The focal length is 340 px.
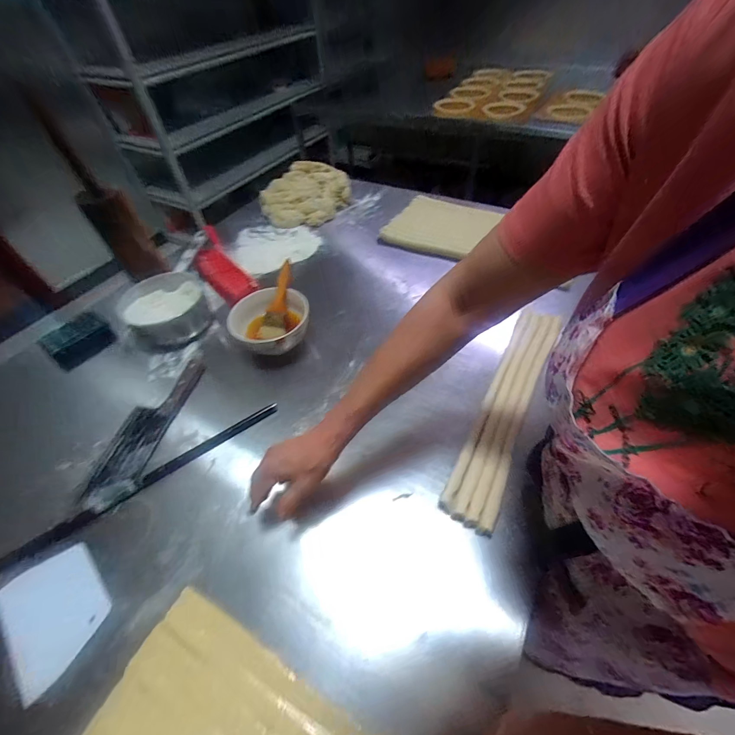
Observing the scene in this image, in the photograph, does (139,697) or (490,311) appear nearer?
(490,311)

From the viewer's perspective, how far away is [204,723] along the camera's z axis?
0.367 m

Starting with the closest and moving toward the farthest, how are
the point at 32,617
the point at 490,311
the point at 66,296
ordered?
the point at 490,311 → the point at 32,617 → the point at 66,296

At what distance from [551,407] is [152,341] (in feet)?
2.409

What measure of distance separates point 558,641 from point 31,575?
2.185ft

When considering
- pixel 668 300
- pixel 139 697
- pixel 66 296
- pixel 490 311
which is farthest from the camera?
pixel 66 296

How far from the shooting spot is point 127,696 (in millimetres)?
379

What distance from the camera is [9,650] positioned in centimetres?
40.9

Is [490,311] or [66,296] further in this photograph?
[66,296]

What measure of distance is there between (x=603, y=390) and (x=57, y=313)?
287.6 cm

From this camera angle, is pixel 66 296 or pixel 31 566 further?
pixel 66 296

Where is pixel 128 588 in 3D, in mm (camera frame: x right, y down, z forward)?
(-313, 289, 445)

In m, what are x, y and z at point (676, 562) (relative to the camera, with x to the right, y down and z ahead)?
(0.180, 0.114, 0.199)

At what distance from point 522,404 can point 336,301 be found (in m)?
0.443

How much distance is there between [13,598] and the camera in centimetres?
43.8

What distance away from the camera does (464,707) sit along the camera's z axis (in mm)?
359

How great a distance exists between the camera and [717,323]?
0.177 meters

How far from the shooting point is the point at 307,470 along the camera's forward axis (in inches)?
15.82

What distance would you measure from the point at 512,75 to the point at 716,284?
31.4cm

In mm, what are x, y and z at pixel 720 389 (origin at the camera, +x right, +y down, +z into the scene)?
(180, 11, 173)

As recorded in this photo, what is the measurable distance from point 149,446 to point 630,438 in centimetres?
65.0

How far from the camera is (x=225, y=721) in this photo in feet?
1.206

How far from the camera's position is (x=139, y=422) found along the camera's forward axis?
60.6 cm
